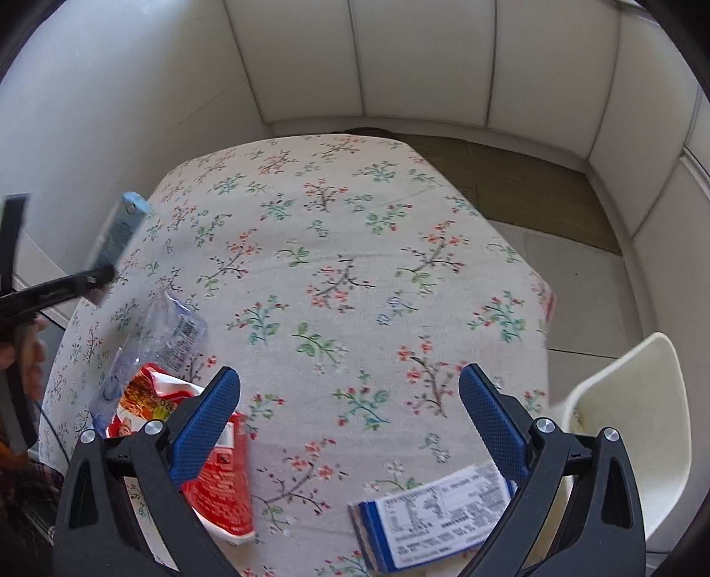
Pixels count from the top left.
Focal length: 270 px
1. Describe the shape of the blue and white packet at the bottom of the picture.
Flat and rectangular
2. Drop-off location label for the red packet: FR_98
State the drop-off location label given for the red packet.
FR_98
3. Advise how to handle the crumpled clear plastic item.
Grip gently; it's thin and flexible
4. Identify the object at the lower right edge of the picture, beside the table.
It is an open white plastic bin.
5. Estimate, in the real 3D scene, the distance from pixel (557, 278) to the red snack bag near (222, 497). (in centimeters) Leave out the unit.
66.8
